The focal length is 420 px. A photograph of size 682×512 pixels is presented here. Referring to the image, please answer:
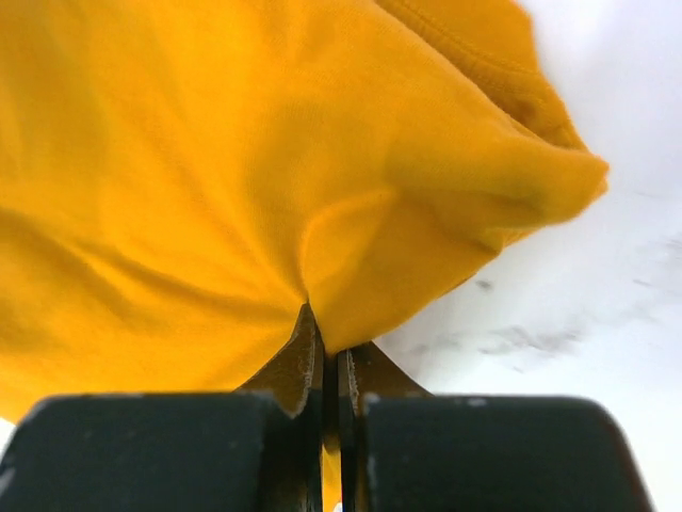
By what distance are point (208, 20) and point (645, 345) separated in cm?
20.3

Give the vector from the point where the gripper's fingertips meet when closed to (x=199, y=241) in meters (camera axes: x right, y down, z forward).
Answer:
(-0.049, -0.026, 0.003)

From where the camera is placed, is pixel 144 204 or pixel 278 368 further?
pixel 144 204

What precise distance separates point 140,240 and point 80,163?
0.113ft

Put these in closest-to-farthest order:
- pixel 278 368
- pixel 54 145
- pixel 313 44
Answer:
pixel 278 368 → pixel 313 44 → pixel 54 145

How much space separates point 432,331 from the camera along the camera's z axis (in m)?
0.17

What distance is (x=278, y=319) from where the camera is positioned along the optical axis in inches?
6.10

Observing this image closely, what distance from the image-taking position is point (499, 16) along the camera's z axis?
0.13 m

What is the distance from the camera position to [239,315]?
0.16m

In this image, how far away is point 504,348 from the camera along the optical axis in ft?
0.57

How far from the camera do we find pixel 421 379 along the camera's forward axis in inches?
7.15

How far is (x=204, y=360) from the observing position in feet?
0.53

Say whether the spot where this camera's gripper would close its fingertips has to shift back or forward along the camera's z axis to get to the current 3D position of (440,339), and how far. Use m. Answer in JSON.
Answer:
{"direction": "forward", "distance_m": 0.026}

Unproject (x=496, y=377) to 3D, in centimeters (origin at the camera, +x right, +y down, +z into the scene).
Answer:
(6.8, 5.2, 17.8)

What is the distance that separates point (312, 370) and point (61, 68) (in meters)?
0.14

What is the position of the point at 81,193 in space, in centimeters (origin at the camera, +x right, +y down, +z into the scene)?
(-9.5, -2.3, 15.3)

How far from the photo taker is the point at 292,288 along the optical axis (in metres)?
0.15

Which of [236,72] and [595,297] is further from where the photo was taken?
[595,297]

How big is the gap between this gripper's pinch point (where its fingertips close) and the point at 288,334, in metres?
0.02

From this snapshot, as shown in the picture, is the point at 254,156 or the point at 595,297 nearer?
the point at 254,156

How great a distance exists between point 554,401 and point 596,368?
170 mm

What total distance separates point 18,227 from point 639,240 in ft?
0.78

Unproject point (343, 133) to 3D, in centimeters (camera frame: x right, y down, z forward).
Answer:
(0.1, -3.8, 13.0)

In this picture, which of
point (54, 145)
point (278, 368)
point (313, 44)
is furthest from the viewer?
point (54, 145)

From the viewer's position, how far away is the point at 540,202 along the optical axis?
0.428 ft

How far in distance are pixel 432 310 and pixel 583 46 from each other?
107mm

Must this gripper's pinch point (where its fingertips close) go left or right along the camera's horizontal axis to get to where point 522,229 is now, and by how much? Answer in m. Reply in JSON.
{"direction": "right", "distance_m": 0.063}
